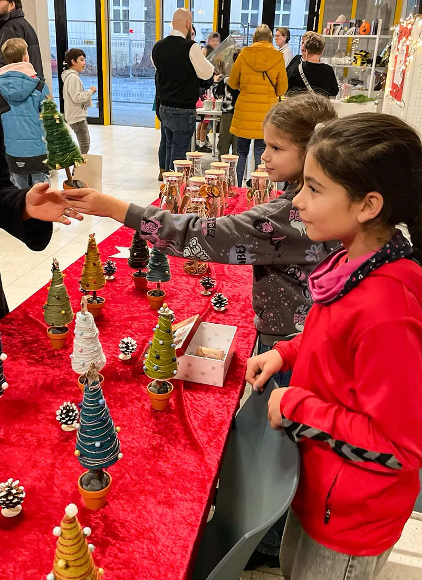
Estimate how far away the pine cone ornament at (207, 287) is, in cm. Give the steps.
Opposite edges: (207, 275), (207, 296)
True span ≈ 8.2 cm
Span in the image = 296 - 275 = 21 px
Focal length ≈ 500 px
Depth = focal length · true span / span in the image = 500 · 8.2 / 21 = 195.2 cm
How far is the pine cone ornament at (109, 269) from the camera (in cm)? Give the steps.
Opposite edges: (108, 259), (111, 280)
True span ≈ 8.8 cm
Span in the image = √((111 - 108)² + (280 - 259)²) = 21 px
Depth = focal length · true span / span in the image = 500 · 8.8 / 21 = 209.5 cm
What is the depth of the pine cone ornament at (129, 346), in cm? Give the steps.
Opposite edges: (118, 345), (137, 345)
True span ≈ 5.8 cm
Span in the image = 137 - 118 = 19 px
Depth = focal length · true span / span in the image = 500 · 5.8 / 19 = 152.6 cm
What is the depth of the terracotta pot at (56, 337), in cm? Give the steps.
Opposite edges: (58, 327), (58, 350)
True span ≈ 6.8 cm
Span in the image = 350 - 327 = 23 px
Depth = focal length · true span / span in the image = 500 · 6.8 / 23 = 147.8 cm
